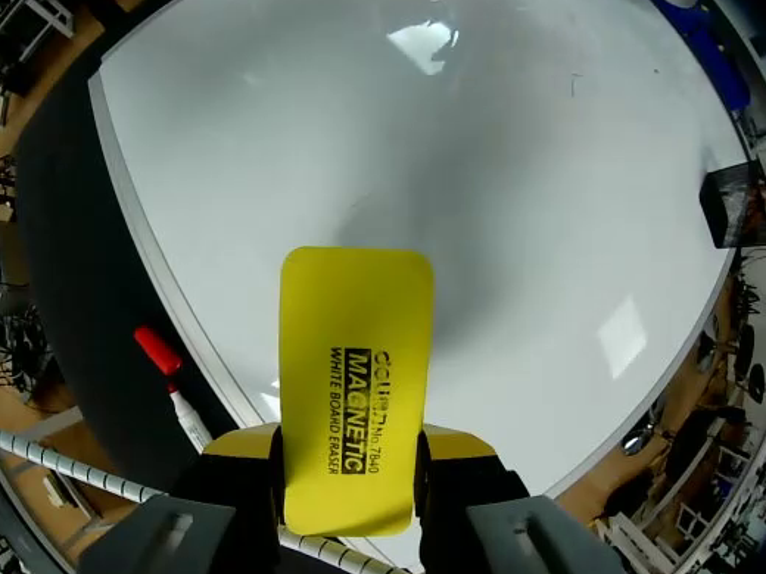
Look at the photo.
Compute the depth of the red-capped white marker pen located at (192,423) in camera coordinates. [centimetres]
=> Approx. 17.9 cm.
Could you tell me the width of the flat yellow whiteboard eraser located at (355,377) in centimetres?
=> Approx. 4.5 cm.
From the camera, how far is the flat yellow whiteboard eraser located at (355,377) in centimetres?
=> Approx. 8.9 cm.
